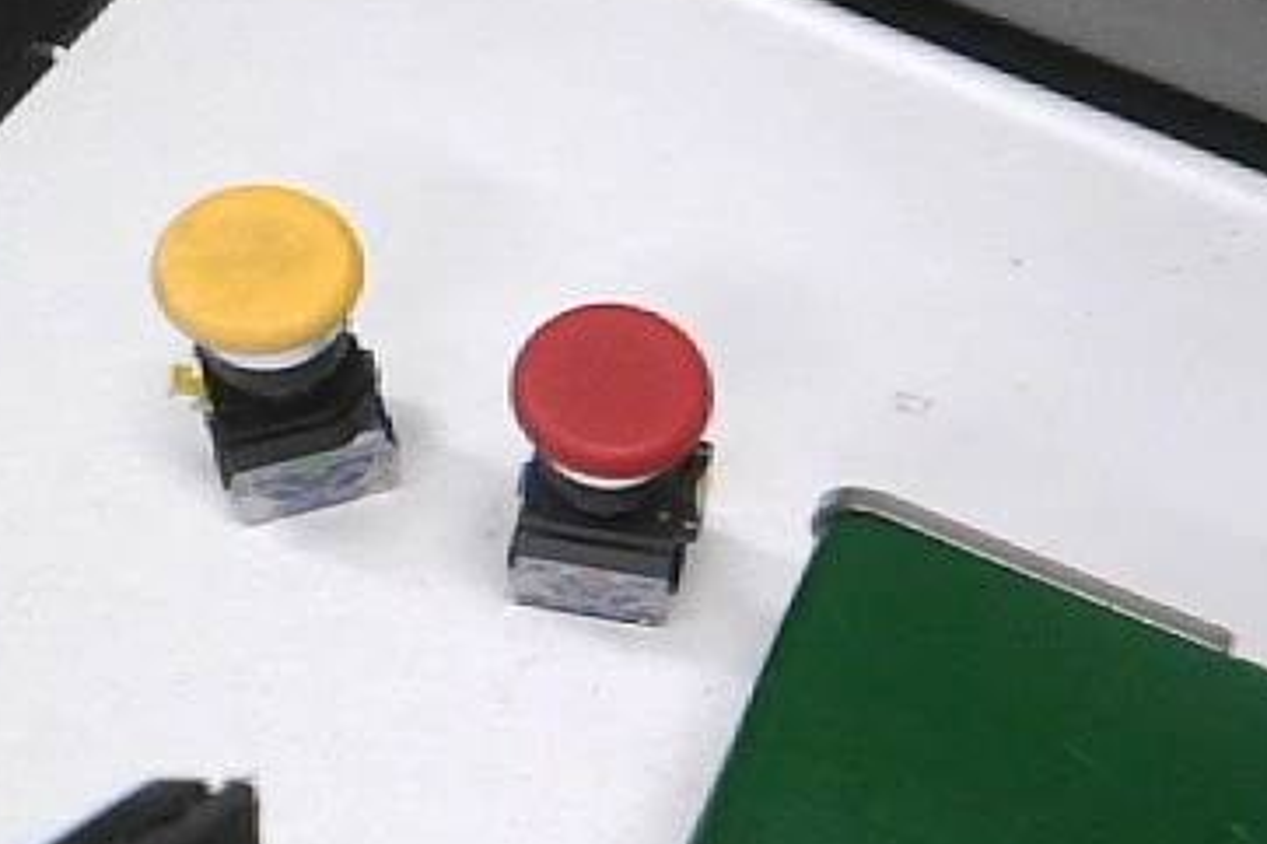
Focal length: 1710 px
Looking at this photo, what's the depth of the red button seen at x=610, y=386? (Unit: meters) 0.320 meters from the camera.
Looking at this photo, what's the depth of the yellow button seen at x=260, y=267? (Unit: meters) 0.320 meters from the camera.
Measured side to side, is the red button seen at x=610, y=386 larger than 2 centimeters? yes
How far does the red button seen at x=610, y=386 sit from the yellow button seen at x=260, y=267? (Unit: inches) roughly 2.7 inches
